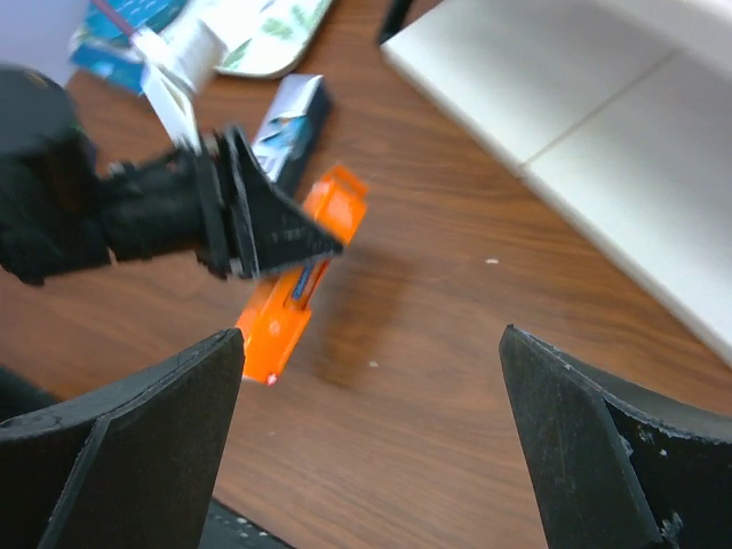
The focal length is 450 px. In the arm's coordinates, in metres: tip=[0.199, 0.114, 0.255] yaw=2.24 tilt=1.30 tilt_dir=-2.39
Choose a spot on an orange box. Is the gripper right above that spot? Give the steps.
Orange box: pixel (272, 320)
Spot straight below the gripper: (456, 419)
Error right in the picture ≈ -0.118 m
Error up in the picture ≈ 0.063 m
Picture right, in the arm's axes = (cos(yaw), sin(yaw)) = (cos(2.24), sin(2.24)) = (-0.620, 0.784)
Picture up, in the arm's axes = (-sin(yaw), cos(yaw)) = (-0.784, -0.620)
Move = error right × picture right + error up × picture up = -0.118 × (-0.620, 0.784) + 0.063 × (-0.784, -0.620) = (0.024, -0.132) m
Target = tip + move = (0.199, 0.114) + (0.024, -0.132) = (0.223, -0.018) m
Length of the move = √(0.024² + (-0.132)²) = 0.134 m
Lined up (within 0.02 m)? 0.134 ≥ 0.02, so no
